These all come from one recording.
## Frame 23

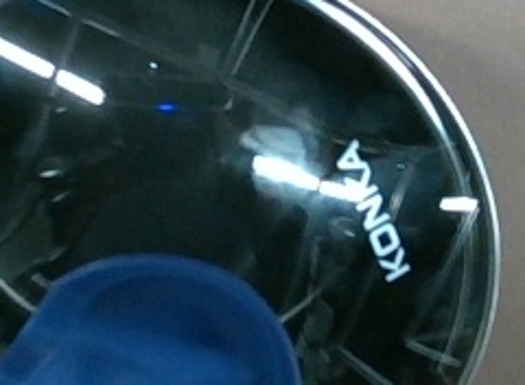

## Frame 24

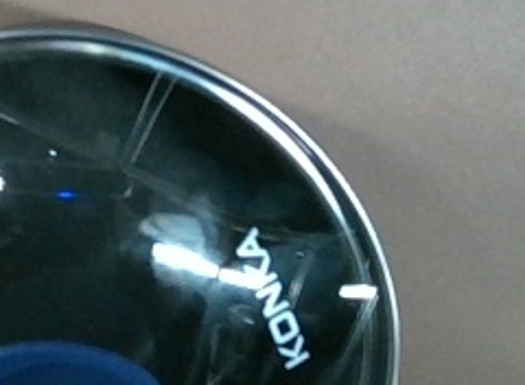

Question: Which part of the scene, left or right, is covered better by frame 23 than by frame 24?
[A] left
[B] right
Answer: A

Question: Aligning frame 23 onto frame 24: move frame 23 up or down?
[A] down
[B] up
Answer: A

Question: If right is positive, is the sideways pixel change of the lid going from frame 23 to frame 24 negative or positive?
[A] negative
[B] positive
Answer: A

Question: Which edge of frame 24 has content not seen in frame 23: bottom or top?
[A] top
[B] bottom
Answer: A

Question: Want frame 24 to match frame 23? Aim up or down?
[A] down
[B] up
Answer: A

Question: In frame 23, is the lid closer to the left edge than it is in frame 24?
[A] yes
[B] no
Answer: B

